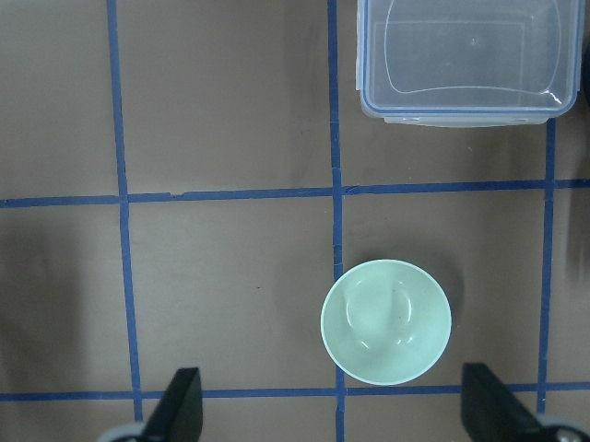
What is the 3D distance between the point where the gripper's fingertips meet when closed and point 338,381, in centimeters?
37.4

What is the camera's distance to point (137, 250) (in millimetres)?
494

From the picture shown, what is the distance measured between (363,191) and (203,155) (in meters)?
0.19

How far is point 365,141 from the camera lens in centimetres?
47.6

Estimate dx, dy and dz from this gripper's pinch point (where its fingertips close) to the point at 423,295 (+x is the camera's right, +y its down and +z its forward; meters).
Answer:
(0.123, 0.024, 0.306)

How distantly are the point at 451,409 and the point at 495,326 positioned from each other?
0.11m

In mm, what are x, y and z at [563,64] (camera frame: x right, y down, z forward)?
(242, -141, 390)

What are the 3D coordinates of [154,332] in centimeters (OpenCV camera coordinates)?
(-17.3, 13.6, 50.5)

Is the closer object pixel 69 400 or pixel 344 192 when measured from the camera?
pixel 344 192

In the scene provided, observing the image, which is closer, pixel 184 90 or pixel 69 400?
pixel 184 90

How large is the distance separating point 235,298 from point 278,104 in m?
0.23

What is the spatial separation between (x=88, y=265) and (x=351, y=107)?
13.96 inches

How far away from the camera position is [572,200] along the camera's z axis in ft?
1.56

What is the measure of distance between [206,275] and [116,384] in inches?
6.95

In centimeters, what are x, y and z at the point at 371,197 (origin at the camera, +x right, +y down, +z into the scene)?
(8.0, -2.3, 48.2)

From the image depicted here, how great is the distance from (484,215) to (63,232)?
19.07 inches

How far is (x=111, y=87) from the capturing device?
0.47 meters

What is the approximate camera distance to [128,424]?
519mm

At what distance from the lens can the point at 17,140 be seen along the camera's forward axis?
48.4 centimetres

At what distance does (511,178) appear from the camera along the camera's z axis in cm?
47.6

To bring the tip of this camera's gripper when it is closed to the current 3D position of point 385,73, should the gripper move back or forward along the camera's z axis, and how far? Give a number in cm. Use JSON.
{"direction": "forward", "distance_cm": 23.5}

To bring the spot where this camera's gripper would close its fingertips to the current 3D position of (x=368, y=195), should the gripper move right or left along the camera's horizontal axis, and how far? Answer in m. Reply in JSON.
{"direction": "right", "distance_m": 0.066}

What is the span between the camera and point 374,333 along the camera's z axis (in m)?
0.49

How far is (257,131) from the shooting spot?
477mm
